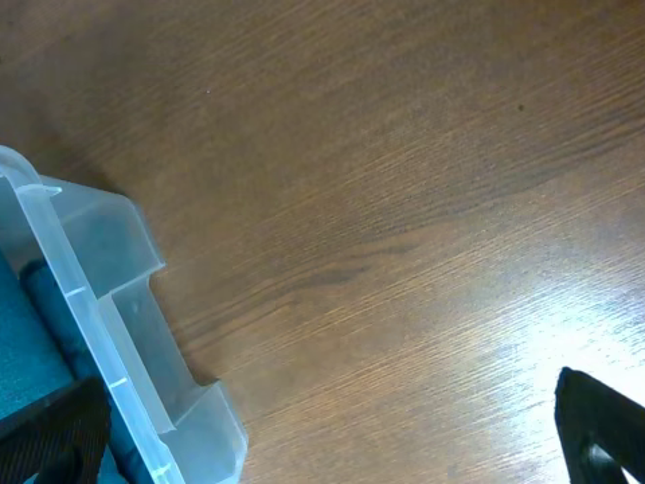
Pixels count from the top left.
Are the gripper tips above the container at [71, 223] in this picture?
No.

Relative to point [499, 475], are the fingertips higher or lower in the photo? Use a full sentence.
The fingertips are higher in the photo.

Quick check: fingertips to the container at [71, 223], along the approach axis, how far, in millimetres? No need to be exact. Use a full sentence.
The forward offset of the container from the gripper's fingertips along the approach axis is 160 millimetres.

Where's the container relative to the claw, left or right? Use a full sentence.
To reach the container, the hand has to go left.

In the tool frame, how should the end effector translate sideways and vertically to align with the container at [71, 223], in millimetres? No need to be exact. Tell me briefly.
You'd move 142 millimetres to the left and 24 millimetres down.

